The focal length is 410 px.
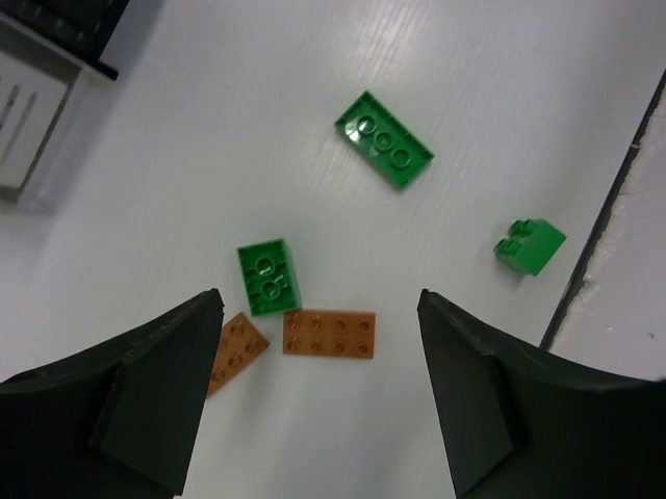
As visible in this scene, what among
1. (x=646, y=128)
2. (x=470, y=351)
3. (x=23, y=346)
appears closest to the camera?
(x=470, y=351)

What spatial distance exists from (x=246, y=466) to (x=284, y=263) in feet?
0.507

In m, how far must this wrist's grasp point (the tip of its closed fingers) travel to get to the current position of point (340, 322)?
0.135

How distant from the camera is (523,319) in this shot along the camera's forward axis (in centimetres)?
28.4

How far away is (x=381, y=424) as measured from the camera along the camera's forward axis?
291 mm

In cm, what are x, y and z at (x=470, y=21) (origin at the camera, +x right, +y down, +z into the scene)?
(9.1, -15.6, 27.6)

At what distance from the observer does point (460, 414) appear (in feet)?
0.335

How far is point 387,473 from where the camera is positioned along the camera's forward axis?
0.292 metres

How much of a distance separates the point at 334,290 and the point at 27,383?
22.5 cm

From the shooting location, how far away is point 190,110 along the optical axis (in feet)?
0.935

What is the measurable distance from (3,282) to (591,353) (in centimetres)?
42.3

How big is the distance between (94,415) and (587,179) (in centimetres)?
30.8

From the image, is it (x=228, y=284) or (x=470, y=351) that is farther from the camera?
(x=228, y=284)

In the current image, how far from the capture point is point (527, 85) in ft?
0.906

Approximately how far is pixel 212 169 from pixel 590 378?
0.874ft

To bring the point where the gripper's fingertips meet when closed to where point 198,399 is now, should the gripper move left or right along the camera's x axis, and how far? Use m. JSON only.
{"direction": "left", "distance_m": 0.036}

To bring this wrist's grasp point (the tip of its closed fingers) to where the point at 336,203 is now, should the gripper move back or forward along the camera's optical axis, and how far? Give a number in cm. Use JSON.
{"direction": "forward", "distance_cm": 13.5}

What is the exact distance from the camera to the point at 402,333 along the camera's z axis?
0.287m

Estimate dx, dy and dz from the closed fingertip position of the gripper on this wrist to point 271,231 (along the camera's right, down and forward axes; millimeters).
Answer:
(-39, -32, 138)

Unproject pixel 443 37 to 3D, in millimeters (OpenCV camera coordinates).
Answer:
(73, -145, 277)

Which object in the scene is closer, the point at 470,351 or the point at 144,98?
the point at 470,351

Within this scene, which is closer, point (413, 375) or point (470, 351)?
point (470, 351)

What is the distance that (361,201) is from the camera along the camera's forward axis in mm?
284

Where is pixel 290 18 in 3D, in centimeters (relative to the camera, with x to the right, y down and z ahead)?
(-3.2, -16.0, 28.0)

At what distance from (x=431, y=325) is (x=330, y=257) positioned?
160 mm

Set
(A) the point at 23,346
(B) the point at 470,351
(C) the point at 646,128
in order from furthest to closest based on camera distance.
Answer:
(A) the point at 23,346 → (C) the point at 646,128 → (B) the point at 470,351

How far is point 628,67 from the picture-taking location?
0.897 ft
